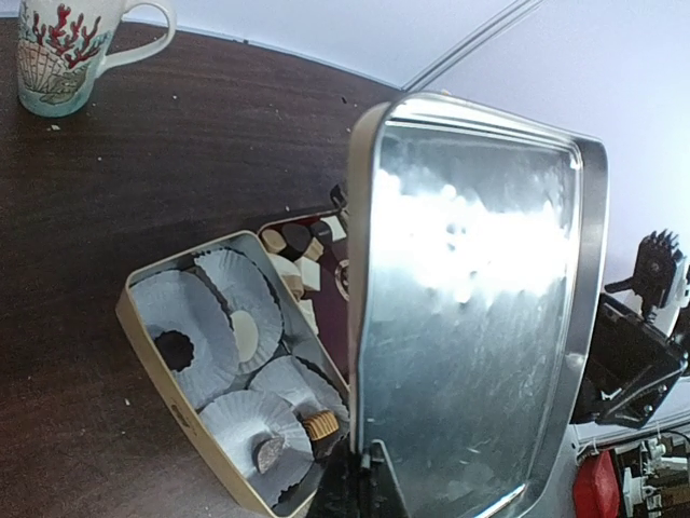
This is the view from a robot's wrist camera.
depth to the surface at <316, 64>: 0.565m
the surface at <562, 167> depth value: 0.126m
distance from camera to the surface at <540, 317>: 0.133m
